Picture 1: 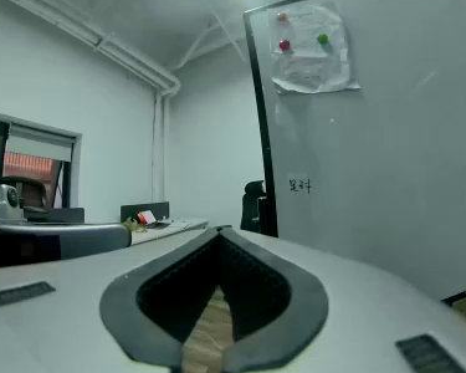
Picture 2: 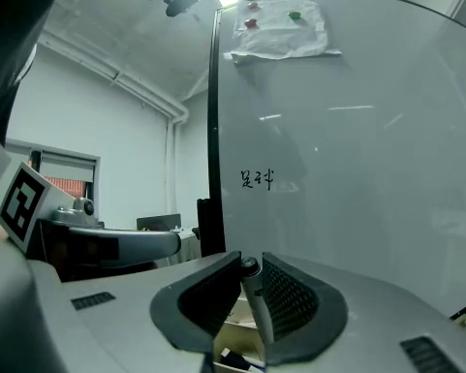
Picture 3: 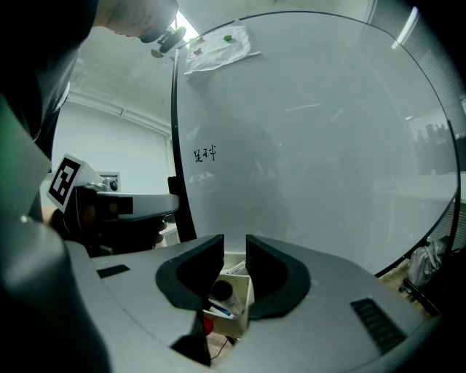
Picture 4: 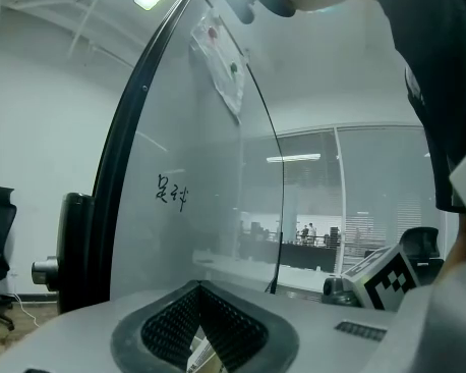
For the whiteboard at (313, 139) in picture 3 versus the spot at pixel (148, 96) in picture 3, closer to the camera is the whiteboard at (313, 139) in picture 3.
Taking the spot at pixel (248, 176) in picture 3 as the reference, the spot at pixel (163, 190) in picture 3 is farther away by 2.06 m.
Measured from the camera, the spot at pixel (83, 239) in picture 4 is 0.06 m away.
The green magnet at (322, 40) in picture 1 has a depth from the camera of 0.36 m.
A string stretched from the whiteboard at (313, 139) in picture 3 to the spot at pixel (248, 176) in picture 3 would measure 0.12 m.
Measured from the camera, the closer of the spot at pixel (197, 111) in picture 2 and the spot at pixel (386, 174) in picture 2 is the spot at pixel (386, 174) in picture 2.
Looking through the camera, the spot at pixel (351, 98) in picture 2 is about 0.16 m away.
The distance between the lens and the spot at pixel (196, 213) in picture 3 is 0.21 m.
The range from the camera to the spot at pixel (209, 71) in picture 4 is 0.24 m.
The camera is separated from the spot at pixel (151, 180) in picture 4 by 0.13 m.
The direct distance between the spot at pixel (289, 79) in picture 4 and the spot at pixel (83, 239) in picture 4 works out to 2.99 m.
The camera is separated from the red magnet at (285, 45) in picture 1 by 0.40 m.
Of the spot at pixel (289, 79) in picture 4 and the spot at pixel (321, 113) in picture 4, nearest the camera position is the spot at pixel (321, 113) in picture 4.
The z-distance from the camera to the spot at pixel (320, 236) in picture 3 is 0.14 m.
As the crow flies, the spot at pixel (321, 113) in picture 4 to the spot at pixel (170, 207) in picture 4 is 2.37 m.
